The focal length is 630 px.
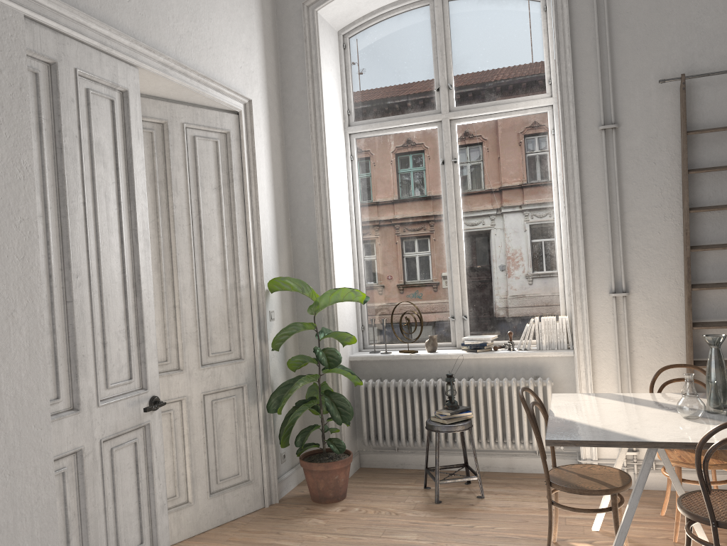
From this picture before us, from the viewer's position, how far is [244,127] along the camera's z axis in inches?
178

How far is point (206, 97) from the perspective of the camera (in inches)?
160

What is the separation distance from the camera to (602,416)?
10.8 feet

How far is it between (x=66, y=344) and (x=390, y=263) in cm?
304

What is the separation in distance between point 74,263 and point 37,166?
456mm

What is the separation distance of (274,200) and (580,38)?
8.26 feet

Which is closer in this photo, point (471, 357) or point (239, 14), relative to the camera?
point (239, 14)

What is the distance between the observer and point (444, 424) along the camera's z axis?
14.5 ft

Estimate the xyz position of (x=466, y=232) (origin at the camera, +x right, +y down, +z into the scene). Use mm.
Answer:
(850, -378, 5219)

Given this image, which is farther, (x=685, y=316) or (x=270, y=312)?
(x=270, y=312)

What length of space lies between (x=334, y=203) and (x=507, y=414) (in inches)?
84.0

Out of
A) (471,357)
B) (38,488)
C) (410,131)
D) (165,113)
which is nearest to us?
(38,488)

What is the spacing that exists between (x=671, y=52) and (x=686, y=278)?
5.01 feet

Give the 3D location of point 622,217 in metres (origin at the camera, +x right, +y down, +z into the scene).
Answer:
(1.80, -0.42, 4.37)

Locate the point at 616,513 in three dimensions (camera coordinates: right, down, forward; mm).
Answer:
(1277, 1185, 3177)

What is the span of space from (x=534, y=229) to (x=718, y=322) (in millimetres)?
1485

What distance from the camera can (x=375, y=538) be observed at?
3834mm

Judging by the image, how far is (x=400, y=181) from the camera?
17.7 feet

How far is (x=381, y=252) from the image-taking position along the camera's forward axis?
5.45 metres

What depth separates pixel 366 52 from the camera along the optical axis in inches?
215

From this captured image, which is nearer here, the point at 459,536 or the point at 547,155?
the point at 459,536

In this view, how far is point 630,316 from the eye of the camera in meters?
4.37

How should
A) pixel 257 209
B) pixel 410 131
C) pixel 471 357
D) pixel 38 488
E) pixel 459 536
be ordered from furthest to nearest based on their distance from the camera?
pixel 410 131 > pixel 471 357 > pixel 257 209 > pixel 459 536 > pixel 38 488
